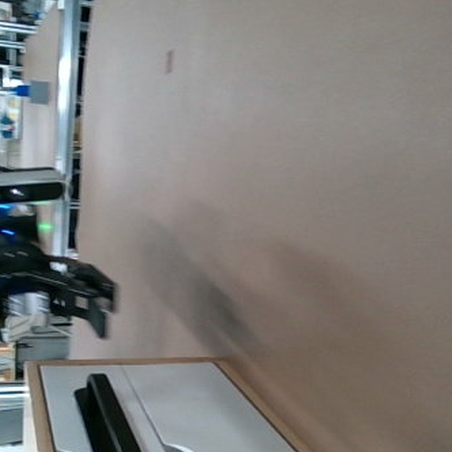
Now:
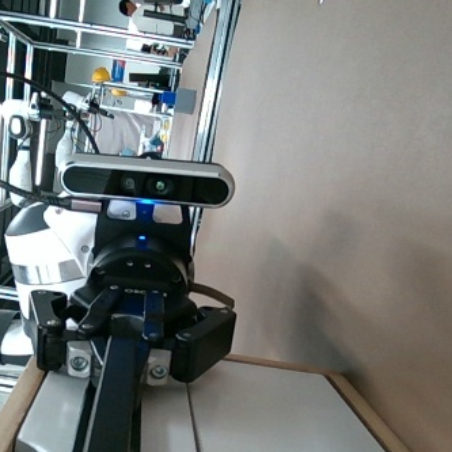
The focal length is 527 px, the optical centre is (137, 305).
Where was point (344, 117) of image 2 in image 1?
[200, 178]
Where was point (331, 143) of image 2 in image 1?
[193, 194]
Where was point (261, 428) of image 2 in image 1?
[185, 413]
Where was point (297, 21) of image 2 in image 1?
[151, 77]
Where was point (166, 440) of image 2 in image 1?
[138, 433]
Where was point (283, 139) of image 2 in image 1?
[152, 174]
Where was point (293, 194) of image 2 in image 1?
[169, 224]
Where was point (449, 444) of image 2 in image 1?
[286, 402]
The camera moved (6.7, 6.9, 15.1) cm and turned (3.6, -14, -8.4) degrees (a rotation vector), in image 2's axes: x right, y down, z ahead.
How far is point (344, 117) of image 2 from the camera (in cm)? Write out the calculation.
Match in image 1: (200, 178)
Lens distortion: small
Without the rotation = (200, 178) rotated by (-3.6, 14, 8.4) degrees = (352, 226)
Disparity in y = 226 - 117 = 109 px
Pixels from centre = 226 - 305 = -79 px
Depth = (focal length * move down - pixels from centre * move ahead) / disparity = (527 * 6.9 - (-79) * 15.1) / 109 = (3636.3 - (-1192.9)) / 109 = 4829.2 / 109 = 44.3 cm
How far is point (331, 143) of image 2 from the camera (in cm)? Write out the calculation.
Match in image 1: (193, 194)
Lens distortion: small
Without the rotation = (193, 194) rotated by (-3.6, 14, 8.4) degrees = (342, 242)
Disparity in y = 242 - 143 = 99 px
Pixels from centre = 242 - 305 = -63 px
Depth = (focal length * move down - pixels from centre * move ahead) / disparity = (527 * 6.9 - (-63) * 15.1) / 99 = (3636.3 - (-951.3)) / 99 = 4587.6 / 99 = 46.3 cm
